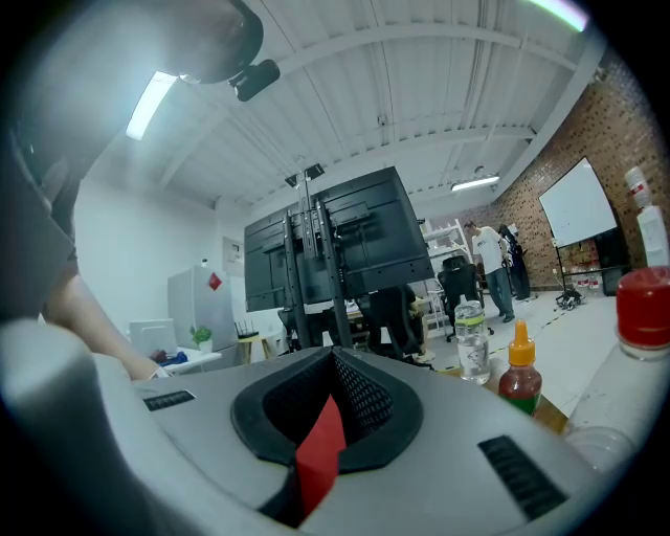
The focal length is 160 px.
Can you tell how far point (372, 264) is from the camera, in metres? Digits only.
0.80

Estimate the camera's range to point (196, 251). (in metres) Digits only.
1.83

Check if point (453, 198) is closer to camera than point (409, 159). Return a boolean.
False

